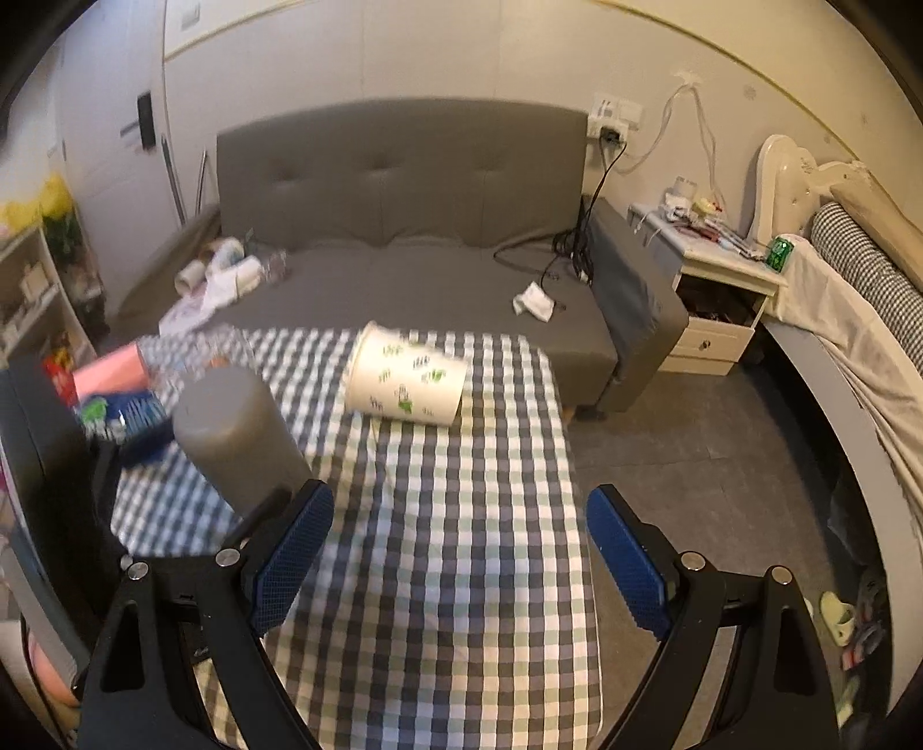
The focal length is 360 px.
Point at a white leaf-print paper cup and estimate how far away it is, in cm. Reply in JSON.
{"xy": [398, 378], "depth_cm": 25.1}
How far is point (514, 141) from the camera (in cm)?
80.2
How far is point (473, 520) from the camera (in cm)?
23.6
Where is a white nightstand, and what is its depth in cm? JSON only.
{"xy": [725, 290], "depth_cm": 103.6}
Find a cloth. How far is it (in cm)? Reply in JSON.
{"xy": [440, 621], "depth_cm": 18.6}
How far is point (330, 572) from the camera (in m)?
0.203
